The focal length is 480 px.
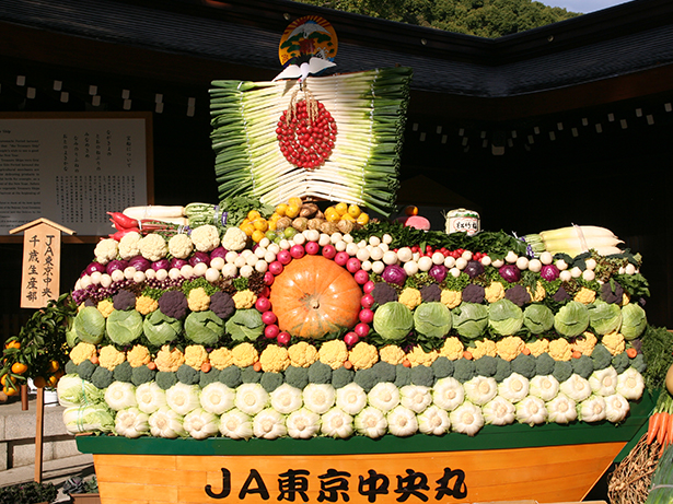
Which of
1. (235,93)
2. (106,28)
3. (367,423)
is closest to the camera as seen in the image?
(367,423)

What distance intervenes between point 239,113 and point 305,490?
2.62 m

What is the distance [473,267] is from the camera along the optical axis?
10.3ft

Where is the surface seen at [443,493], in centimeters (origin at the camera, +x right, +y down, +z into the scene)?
(68, 154, 304)

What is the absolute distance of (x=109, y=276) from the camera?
9.93 feet

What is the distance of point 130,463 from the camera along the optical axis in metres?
3.00

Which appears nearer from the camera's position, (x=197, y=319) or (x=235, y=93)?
(x=197, y=319)

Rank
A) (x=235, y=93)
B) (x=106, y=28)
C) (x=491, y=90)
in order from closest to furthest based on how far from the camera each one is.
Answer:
(x=235, y=93) → (x=106, y=28) → (x=491, y=90)

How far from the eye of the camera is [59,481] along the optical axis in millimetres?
4637

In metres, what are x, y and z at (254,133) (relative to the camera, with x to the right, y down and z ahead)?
(-0.60, -0.87, 3.51)

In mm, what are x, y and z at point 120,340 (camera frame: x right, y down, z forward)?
(-1331, 547, 2947)

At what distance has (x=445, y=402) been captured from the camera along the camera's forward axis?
299 cm

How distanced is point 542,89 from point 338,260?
11.9 feet

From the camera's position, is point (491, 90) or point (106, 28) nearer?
point (106, 28)

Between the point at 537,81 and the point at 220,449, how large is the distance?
5045 mm

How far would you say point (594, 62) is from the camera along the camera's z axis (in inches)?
207

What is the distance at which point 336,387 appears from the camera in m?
2.96

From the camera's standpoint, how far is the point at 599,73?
16.3 feet

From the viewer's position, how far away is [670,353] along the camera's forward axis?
3.27m

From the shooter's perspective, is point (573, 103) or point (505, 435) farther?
point (573, 103)

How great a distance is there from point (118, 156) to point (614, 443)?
5.50 metres

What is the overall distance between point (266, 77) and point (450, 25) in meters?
22.4

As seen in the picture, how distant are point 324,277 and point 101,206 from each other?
367 centimetres
